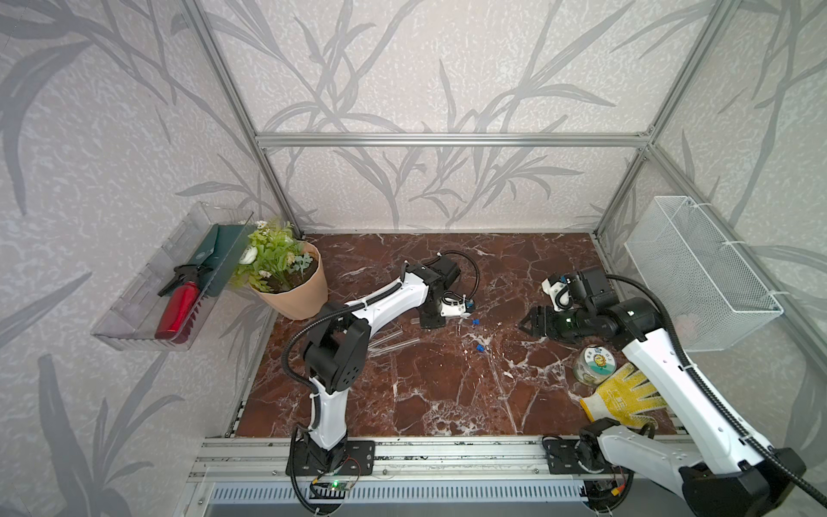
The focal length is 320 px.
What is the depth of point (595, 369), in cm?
80.8
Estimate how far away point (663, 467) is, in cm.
49.6
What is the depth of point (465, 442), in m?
0.783
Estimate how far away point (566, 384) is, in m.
0.863
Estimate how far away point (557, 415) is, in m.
0.817
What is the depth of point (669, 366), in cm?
44.8
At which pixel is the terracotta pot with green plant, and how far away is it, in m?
(288, 275), 0.954 m
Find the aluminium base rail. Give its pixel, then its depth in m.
(517, 462), 0.748 m
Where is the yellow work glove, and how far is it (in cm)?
(616, 398), 83.3 cm
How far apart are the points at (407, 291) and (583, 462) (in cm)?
56.2
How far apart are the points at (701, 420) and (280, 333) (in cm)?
98.5
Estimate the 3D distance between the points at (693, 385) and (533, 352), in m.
0.507
